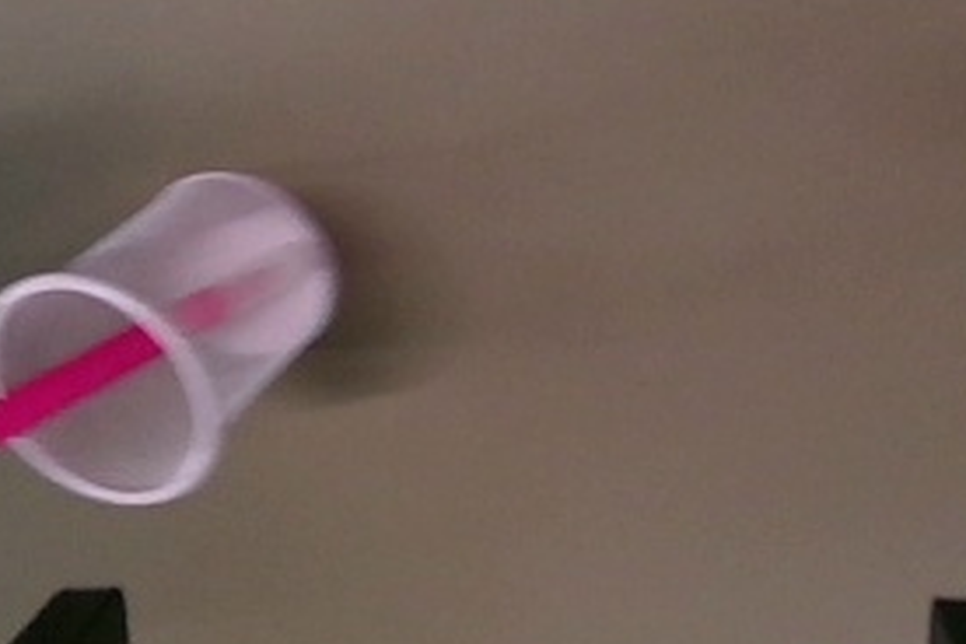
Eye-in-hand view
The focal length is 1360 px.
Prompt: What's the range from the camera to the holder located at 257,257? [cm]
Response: I'd say 49.5 centimetres.

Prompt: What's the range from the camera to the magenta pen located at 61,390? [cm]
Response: I'd say 46.8 centimetres.

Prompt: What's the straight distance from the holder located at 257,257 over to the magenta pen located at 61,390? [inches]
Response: It comes to 3.1 inches.

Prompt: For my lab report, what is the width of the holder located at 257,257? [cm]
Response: Something like 7.8 centimetres.

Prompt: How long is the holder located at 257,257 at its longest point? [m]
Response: It measures roughly 0.130 metres.

